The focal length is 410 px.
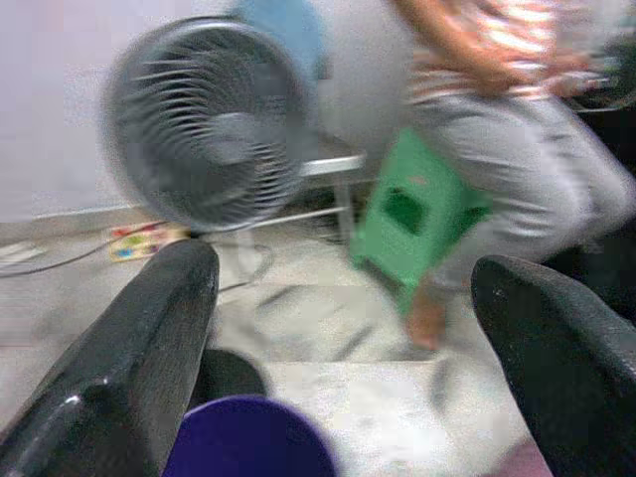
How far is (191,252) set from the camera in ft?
0.289

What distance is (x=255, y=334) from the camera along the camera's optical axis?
1078 mm

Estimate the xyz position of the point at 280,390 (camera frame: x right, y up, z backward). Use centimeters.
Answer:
(-9.2, -35.5, -95.2)

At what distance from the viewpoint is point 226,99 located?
0.477 metres

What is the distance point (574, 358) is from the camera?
6.7 centimetres

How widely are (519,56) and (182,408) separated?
1.037 metres

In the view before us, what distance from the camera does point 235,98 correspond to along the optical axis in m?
0.483

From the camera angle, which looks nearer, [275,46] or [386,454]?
[275,46]

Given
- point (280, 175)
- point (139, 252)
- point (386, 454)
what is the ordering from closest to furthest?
1. point (280, 175)
2. point (386, 454)
3. point (139, 252)

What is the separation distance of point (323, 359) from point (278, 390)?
0.488ft

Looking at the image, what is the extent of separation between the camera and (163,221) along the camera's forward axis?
49.4cm

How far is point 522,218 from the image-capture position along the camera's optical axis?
32.89 inches

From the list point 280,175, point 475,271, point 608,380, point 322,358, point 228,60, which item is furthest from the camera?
point 322,358

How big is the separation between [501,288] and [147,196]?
0.454m

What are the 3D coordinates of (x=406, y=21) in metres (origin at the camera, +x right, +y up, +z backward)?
(0.196, 0.489, -0.903)

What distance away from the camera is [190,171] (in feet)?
1.604

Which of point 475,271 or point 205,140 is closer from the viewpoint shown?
point 475,271

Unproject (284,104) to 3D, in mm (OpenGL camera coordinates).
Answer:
(-45, 173, -522)

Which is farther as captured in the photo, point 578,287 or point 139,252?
point 139,252

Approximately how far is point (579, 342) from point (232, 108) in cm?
47.5

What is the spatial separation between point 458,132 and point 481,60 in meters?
0.155

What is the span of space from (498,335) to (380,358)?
103.9cm

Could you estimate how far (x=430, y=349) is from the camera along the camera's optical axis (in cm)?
112.4
